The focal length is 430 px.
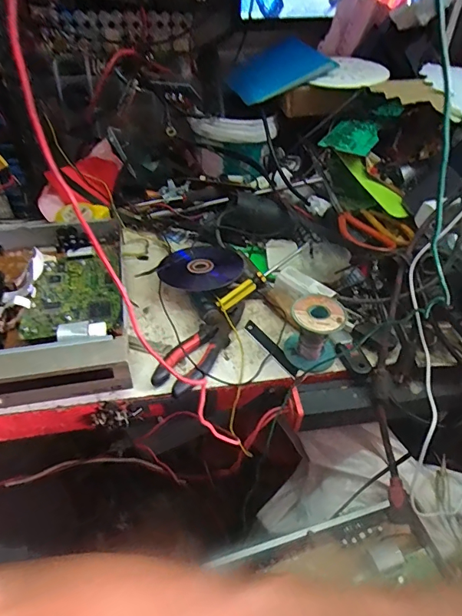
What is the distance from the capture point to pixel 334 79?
65.5cm

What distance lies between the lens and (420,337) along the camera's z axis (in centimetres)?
49.6

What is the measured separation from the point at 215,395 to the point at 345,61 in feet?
1.86

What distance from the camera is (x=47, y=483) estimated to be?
828 mm

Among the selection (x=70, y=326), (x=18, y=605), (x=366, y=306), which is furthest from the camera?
(x=366, y=306)

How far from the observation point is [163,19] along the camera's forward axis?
26.88 inches

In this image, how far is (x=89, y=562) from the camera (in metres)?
0.29

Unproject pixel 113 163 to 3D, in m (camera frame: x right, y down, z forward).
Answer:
(-0.200, -0.246, 0.739)

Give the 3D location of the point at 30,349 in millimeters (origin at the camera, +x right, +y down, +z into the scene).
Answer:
(-204, 42, 442)

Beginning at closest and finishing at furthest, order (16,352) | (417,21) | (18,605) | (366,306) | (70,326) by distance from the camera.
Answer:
1. (18,605)
2. (16,352)
3. (70,326)
4. (366,306)
5. (417,21)

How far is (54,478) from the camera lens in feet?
2.72

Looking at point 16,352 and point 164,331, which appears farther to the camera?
point 164,331

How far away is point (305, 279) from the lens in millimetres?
565

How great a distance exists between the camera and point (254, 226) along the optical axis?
2.136ft

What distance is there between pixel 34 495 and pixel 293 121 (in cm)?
81.4

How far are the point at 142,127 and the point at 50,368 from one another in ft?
1.48

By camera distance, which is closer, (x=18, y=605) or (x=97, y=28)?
(x=18, y=605)

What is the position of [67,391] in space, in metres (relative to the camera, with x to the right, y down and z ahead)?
(-0.168, 0.086, 0.446)

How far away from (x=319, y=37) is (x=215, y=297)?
51.0 centimetres

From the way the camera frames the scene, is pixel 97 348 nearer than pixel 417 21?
Yes

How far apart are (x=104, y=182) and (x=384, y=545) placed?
0.69m

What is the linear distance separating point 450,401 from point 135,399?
1.158ft

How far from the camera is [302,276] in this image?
569mm
